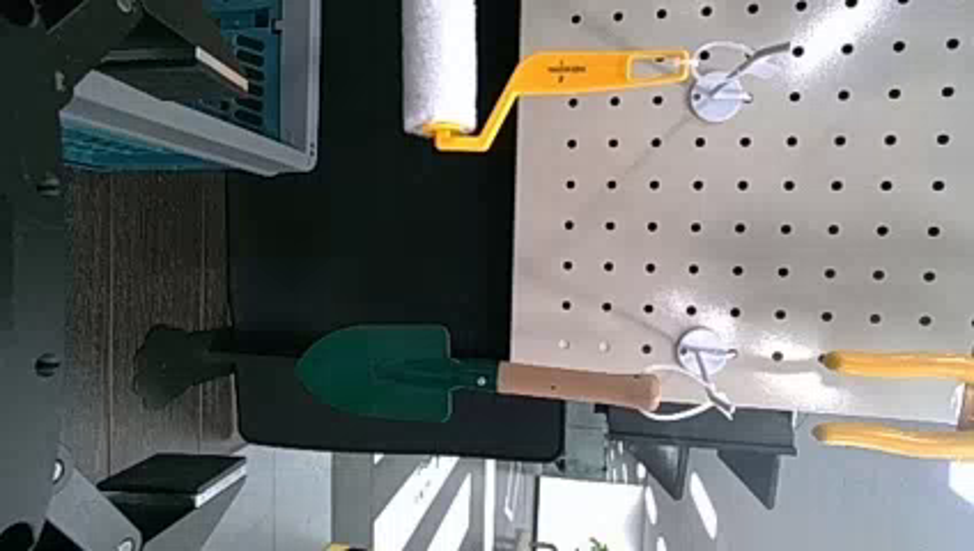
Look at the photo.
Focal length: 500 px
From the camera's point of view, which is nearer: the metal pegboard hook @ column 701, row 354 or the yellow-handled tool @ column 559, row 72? the yellow-handled tool
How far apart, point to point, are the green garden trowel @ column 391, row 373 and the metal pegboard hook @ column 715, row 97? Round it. 11 in
